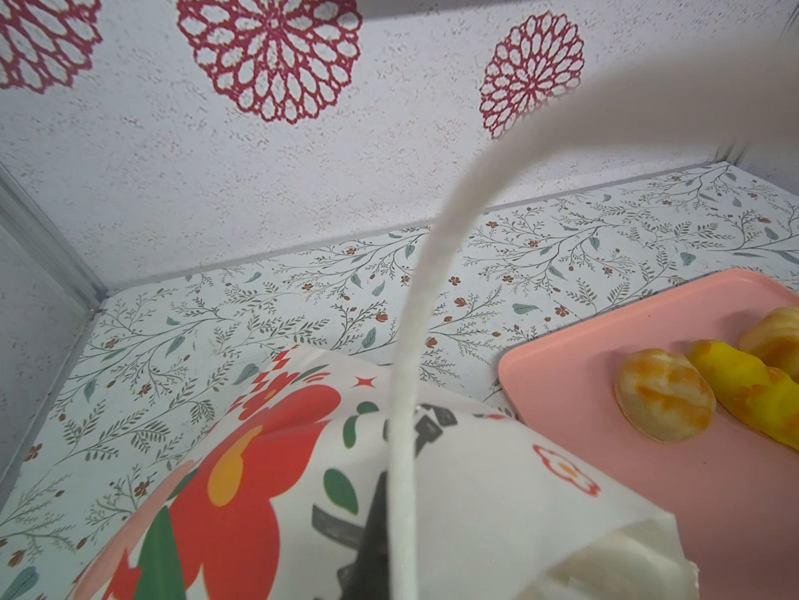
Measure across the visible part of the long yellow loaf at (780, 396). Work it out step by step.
Real size ≈ 5.1 cm
Edges: (762, 432), (790, 378)
Apparent size = √((790 - 762)² + (432 - 378)²) = 61 px
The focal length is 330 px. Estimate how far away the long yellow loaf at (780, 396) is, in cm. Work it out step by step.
Distance = focal length × real size / apparent size = 330 × 5.1 / 61 = 27.6 cm
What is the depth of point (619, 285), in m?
0.45
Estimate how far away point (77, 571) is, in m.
0.28
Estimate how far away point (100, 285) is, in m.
0.54
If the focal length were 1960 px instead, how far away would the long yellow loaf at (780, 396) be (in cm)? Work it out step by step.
Distance = focal length × real size / apparent size = 1960 × 5.1 / 61 = 163.9 cm
